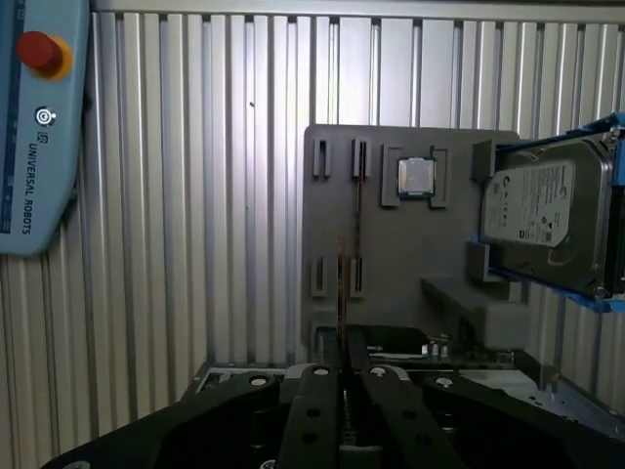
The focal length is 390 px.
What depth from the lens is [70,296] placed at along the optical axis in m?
0.37

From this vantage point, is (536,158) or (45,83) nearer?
(536,158)

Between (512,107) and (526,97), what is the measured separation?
1.8 centimetres

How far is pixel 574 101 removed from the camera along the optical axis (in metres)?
0.37

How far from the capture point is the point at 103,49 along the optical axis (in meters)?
0.35

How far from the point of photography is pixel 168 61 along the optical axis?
1.170 feet

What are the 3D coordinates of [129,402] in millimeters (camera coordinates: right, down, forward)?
(-186, 165, 386)

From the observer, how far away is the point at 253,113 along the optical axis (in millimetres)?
363

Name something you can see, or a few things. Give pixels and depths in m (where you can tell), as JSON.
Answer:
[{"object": "tray", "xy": [410, 265], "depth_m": 0.372}, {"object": "ram", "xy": [339, 283]}]

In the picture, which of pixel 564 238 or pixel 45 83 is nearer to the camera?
pixel 564 238

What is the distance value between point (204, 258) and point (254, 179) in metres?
0.09

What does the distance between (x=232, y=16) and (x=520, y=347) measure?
0.36 m

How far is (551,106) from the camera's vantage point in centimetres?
37.1

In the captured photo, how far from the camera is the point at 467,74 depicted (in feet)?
1.20

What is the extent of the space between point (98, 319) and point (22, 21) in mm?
268

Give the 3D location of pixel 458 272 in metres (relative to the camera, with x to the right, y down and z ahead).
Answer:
(0.141, 0.032, 0.374)

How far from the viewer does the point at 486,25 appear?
0.36 metres
